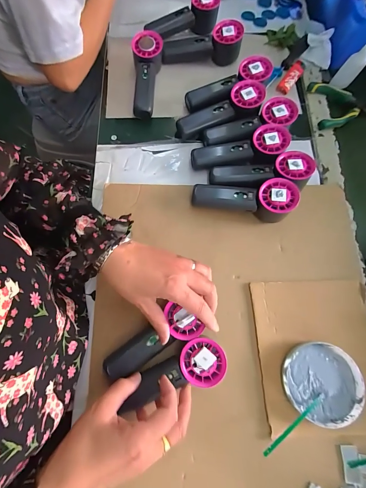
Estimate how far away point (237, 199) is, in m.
0.39
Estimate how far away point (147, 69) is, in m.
0.47
